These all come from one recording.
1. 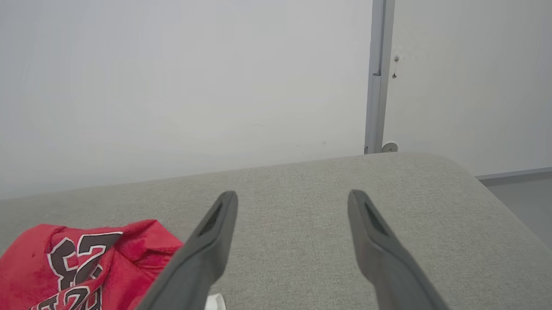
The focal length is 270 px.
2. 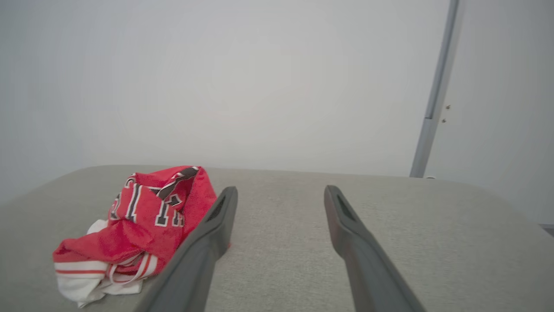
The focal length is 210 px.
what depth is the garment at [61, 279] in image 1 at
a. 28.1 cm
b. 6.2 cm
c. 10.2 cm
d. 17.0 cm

a

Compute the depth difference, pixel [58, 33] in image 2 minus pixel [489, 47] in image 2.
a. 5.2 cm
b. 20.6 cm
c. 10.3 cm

c

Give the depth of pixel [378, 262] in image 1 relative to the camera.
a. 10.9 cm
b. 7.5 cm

b

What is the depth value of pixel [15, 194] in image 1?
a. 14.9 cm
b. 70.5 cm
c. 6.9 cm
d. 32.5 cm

b

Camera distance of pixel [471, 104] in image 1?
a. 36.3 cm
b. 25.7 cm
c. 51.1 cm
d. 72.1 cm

d

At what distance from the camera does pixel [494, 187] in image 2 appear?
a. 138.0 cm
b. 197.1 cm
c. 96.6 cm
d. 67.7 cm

d

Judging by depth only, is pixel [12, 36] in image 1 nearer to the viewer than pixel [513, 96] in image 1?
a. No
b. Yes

b

